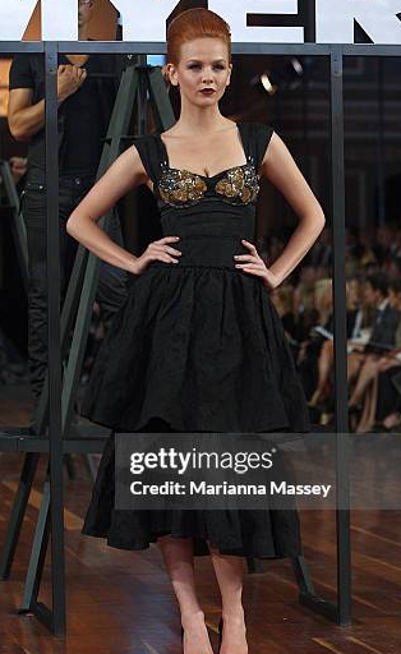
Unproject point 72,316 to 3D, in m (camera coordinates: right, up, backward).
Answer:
(-0.35, 0.03, -7.75)

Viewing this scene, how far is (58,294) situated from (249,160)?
889 mm

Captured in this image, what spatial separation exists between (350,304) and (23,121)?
7975 mm

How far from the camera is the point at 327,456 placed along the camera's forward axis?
1381 centimetres

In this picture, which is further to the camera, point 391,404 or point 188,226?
point 391,404

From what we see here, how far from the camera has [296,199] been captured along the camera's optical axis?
6378mm

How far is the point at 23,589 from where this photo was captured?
799 centimetres

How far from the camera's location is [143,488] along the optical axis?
19.7ft

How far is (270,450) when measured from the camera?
6047mm

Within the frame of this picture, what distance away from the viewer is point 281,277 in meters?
6.08

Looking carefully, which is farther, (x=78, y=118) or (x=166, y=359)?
(x=78, y=118)

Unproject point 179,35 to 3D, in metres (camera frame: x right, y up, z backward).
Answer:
(-0.04, 0.61, -5.95)

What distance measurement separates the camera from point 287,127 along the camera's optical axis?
81.3 feet

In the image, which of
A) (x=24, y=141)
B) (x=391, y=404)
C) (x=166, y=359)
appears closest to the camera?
(x=166, y=359)

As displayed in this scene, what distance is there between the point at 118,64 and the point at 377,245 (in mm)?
9192

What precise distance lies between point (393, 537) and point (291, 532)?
12.1ft

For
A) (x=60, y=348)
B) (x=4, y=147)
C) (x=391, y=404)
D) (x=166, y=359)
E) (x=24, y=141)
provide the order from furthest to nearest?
(x=4, y=147) → (x=391, y=404) → (x=24, y=141) → (x=60, y=348) → (x=166, y=359)

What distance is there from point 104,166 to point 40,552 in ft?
3.41

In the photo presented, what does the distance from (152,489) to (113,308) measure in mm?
3064

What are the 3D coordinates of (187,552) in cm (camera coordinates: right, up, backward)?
(-3, -47, -599)

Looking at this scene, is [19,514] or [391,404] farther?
[391,404]

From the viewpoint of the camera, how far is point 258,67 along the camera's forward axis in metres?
24.9

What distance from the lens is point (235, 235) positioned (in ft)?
19.8
